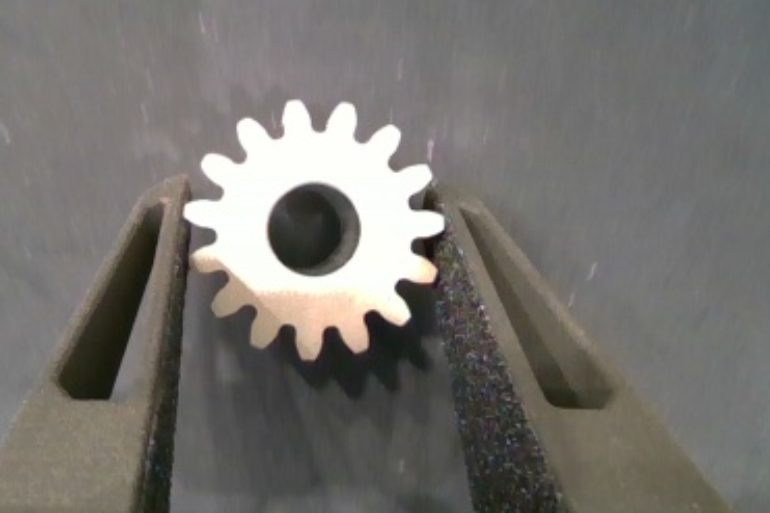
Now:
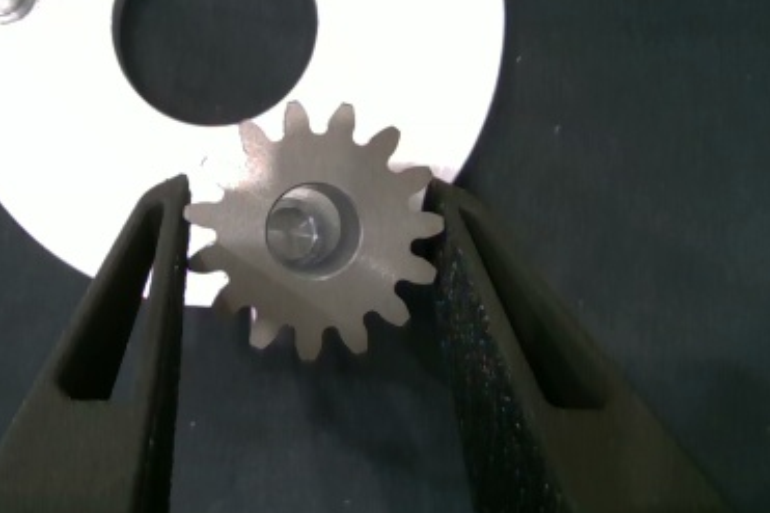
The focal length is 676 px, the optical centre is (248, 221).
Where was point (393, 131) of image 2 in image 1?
moved
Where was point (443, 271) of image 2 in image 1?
on the gripper
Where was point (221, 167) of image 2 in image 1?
moved
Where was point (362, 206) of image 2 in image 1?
moved
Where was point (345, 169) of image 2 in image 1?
moved
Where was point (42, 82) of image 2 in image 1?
out of view
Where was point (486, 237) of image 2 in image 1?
on the gripper
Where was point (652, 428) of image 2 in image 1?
on the gripper
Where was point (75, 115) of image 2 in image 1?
out of view
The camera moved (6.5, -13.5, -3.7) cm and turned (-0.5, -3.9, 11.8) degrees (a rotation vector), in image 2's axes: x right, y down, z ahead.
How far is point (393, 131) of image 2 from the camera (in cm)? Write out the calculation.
In image 1: it moved, so can't triangulate
Estimated depth ~ 10.7 cm
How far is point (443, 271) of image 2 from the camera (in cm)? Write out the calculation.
In image 1: it moves with the camera, so can't triangulate
Estimated depth ~ 11.0 cm
